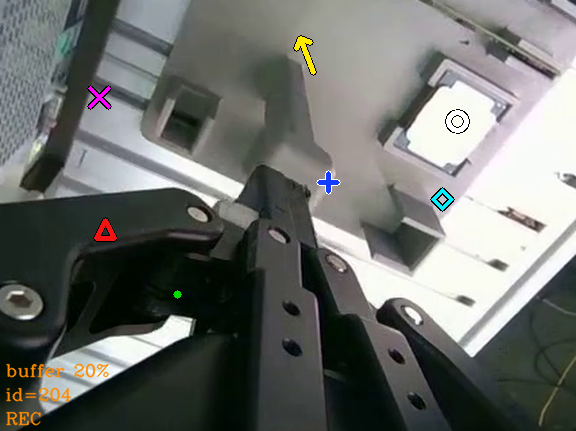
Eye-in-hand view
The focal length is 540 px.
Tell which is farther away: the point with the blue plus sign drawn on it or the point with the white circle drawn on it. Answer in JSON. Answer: {"estimate": "point with the white circle drawn on it"}
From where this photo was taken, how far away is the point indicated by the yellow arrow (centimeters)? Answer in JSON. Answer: {"estimate_cm": 32.3}
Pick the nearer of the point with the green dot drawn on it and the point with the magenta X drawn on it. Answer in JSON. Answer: {"estimate": "point with the green dot drawn on it"}
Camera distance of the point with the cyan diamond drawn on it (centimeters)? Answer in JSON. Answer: {"estimate_cm": 38.5}
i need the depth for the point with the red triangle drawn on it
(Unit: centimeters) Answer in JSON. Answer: {"estimate_cm": 9.4}
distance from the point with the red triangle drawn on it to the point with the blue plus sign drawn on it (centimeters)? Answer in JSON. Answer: {"estimate_cm": 13.3}
